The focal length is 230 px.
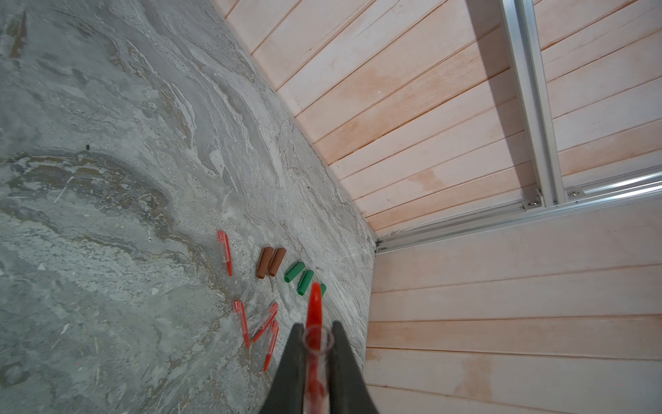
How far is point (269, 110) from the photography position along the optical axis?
0.429 m

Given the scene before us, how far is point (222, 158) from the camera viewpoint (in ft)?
1.046

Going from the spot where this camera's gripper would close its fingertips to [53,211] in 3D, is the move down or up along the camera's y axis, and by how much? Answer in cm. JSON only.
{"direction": "up", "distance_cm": 4.5}

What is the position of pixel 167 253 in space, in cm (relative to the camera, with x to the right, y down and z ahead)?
(-14.8, 4.7, 23.3)

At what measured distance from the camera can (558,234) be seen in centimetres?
45.5

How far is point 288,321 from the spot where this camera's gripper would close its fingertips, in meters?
0.256

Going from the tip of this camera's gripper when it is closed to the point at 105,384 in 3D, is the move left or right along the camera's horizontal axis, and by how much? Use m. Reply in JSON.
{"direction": "left", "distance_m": 0.158}

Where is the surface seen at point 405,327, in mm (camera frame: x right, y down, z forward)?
(202, 258, 511)

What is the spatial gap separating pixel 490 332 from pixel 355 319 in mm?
243

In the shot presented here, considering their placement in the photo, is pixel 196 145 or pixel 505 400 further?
pixel 505 400

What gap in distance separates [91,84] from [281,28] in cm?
32.4

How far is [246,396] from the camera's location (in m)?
0.254

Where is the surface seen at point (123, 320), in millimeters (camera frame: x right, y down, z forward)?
(-160, 92, 194)

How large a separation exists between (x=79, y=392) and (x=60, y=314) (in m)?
0.054

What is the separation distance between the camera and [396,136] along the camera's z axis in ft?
1.649

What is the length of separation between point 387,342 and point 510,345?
0.220 meters

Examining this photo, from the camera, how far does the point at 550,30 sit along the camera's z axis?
1.148ft

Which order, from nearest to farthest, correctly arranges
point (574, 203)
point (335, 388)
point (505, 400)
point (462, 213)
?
point (335, 388) < point (505, 400) < point (574, 203) < point (462, 213)

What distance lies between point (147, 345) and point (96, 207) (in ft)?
0.398

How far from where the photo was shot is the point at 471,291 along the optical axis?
481 millimetres

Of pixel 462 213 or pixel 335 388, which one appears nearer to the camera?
pixel 335 388

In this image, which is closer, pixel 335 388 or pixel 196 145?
pixel 335 388

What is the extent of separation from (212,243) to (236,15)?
408 millimetres

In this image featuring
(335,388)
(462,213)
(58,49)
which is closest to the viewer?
(335,388)

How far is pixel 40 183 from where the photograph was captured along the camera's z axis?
17.9 centimetres

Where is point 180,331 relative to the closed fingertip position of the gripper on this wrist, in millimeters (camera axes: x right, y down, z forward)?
(-128, 65, 129)

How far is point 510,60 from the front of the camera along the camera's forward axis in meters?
0.358
